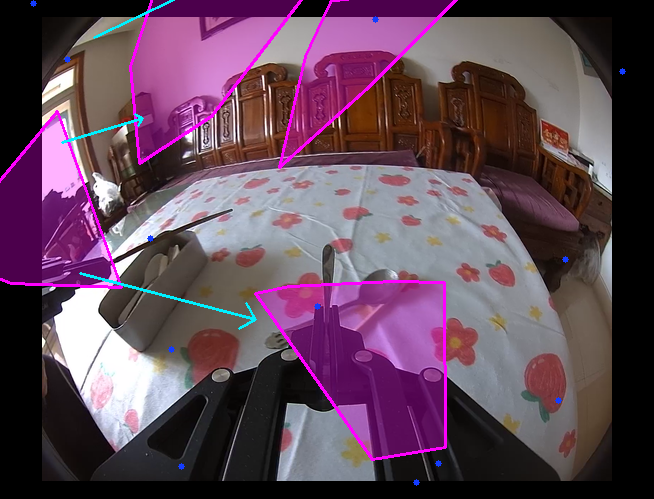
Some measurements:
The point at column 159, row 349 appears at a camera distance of 0.208 m.
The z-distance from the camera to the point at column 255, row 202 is 0.485 m.
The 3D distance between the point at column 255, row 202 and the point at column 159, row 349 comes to 0.376 m.
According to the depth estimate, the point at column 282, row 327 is 0.229 m from the camera.
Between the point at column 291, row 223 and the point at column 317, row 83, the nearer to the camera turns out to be the point at column 291, row 223.
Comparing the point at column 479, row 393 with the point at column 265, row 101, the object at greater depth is the point at column 265, row 101.
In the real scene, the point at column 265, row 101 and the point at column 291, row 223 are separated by 1.238 m, point to point.
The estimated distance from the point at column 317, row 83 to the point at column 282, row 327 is 1.352 m.
